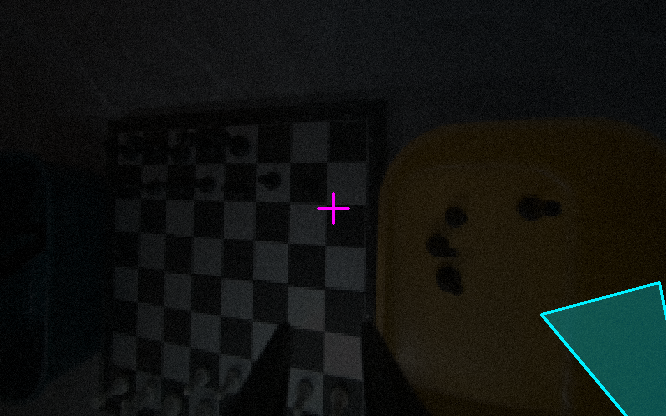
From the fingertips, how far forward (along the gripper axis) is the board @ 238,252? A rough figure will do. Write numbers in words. five inches
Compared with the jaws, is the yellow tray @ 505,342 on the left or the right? right
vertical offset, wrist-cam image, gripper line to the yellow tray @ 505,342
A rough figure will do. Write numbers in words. four inches down
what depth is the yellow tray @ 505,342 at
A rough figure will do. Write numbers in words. eight inches
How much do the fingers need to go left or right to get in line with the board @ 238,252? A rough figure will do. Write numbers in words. three inches left
